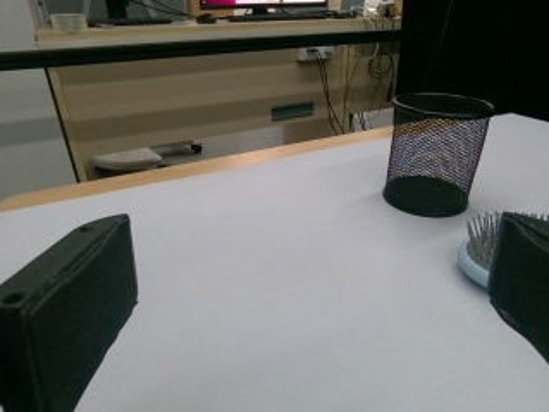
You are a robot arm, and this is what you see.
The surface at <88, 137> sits 1.345 m from the camera.
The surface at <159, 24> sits 1.478 m from the camera.
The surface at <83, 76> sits 1.247 m from the camera.
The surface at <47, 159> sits 1.265 m from the camera.
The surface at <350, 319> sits 0.240 m from the camera.
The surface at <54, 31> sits 1.161 m from the camera.
